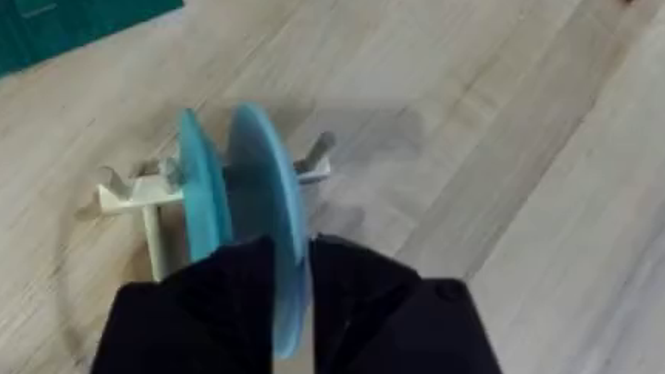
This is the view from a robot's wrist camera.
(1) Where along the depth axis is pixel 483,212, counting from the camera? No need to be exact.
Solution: 35 centimetres.
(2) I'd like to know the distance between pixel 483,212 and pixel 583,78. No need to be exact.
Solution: 11 centimetres.
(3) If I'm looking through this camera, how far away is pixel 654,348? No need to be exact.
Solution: 36 centimetres.
